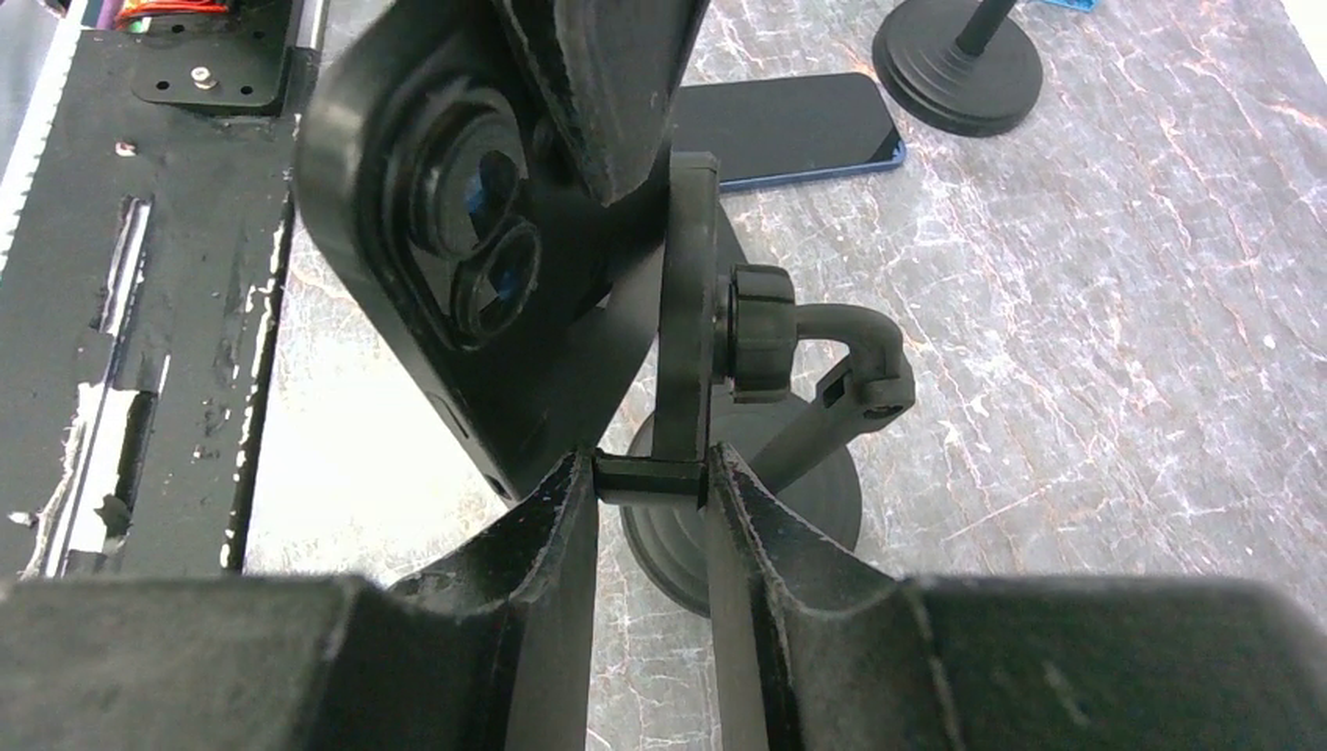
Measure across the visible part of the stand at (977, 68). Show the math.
True size ~ 11.2 cm
Endpoints: (877, 68), (1041, 68)
Size in the image = 1041 - 877 = 164 px
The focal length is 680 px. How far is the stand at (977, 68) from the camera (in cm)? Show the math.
Distance from the camera = focal length * true size / size in the image = 680 * 11.2 / 164 = 46.4 cm
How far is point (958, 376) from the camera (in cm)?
36.1
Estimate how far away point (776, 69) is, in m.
0.427
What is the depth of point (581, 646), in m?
0.101
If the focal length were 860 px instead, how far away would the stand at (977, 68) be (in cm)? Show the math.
Distance from the camera = focal length * true size / size in the image = 860 * 11.2 / 164 = 58.7 cm
